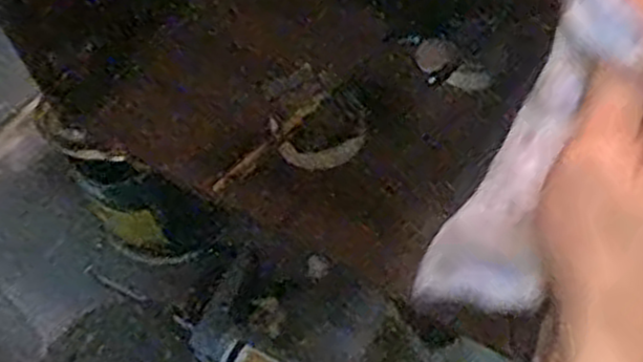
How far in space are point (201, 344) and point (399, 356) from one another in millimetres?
216

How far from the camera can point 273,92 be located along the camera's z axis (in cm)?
91.0

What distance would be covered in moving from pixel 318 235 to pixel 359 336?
0.121 meters

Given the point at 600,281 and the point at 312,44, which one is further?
the point at 312,44

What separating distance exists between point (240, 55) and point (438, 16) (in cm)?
21.3

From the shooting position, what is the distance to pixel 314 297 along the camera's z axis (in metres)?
0.956

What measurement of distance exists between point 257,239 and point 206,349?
130 mm

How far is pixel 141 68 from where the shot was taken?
889mm

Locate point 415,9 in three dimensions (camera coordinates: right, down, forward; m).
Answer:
(0.101, -0.183, 0.886)

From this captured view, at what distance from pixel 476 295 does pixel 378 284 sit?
609mm

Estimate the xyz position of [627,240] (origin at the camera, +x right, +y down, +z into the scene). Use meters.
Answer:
(0.100, 0.020, 0.264)

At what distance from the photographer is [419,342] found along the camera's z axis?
0.915 meters

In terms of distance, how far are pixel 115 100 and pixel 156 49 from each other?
6.8 centimetres

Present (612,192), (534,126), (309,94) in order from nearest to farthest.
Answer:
(612,192)
(534,126)
(309,94)

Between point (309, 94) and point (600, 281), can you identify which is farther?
point (309, 94)

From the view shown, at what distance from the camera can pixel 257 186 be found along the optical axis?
957mm

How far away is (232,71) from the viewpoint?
0.907m

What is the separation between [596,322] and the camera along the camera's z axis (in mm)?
277

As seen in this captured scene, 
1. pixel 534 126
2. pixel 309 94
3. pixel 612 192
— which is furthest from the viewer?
pixel 309 94

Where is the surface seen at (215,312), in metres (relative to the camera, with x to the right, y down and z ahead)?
(-0.112, 0.144, 0.963)

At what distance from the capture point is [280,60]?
0.906 metres

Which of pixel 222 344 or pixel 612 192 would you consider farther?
pixel 222 344

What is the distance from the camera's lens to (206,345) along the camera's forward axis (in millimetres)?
958
